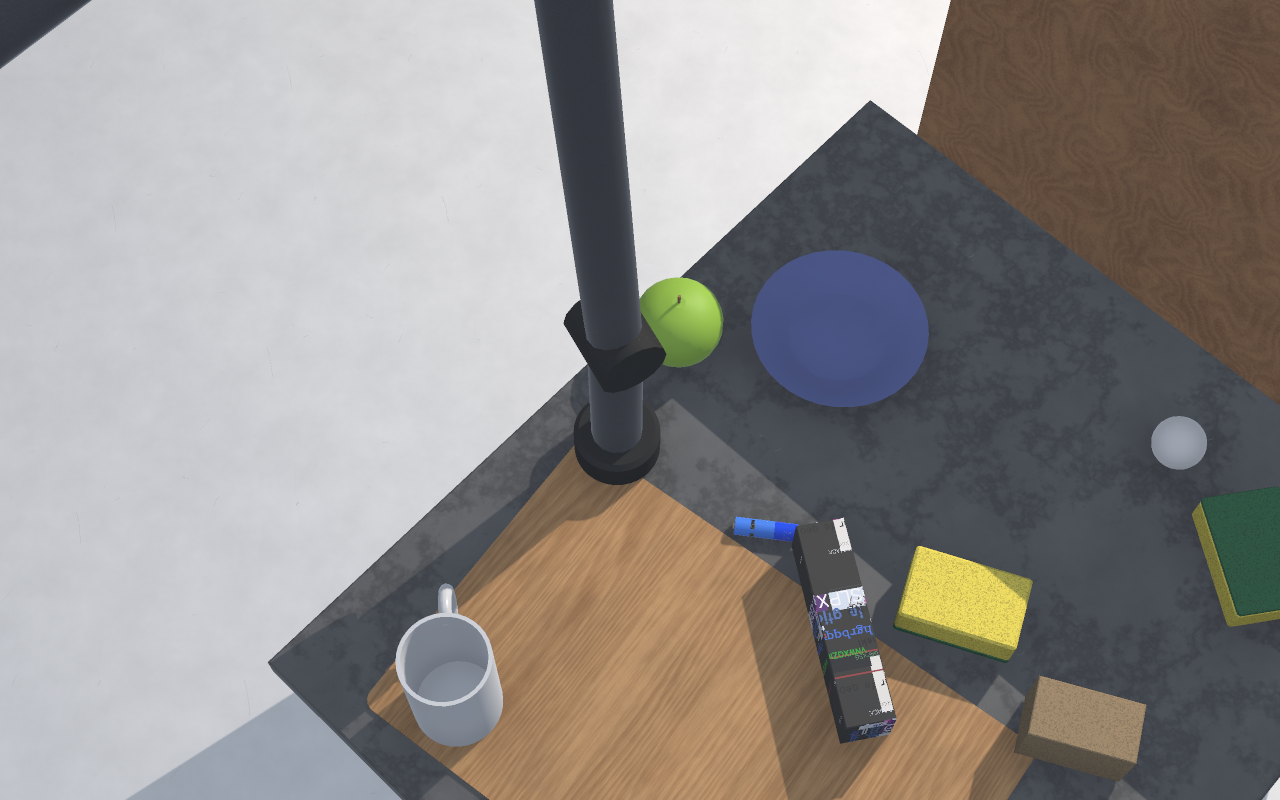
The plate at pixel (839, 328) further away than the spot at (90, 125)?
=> no
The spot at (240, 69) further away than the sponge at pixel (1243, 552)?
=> yes
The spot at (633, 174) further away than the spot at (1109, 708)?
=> yes
